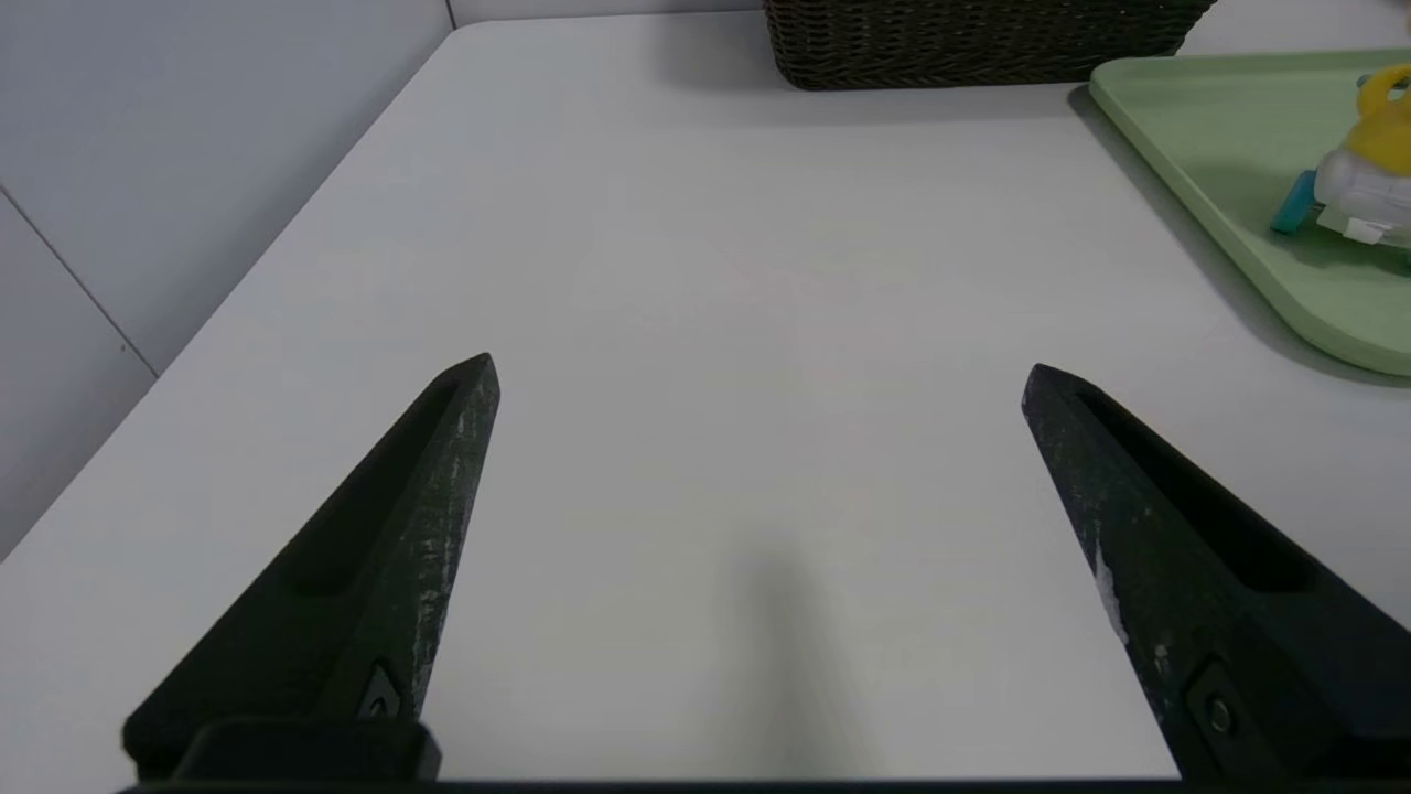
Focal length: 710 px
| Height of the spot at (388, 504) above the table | 107 millimeters. |
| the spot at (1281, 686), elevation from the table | 105 millimeters. |
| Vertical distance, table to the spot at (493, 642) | 0 millimeters. |
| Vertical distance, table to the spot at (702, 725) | 0 millimeters. |
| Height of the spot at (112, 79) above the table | 82 millimeters. |
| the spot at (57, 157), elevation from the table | 71 millimeters. |
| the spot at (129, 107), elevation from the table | 71 millimeters. |
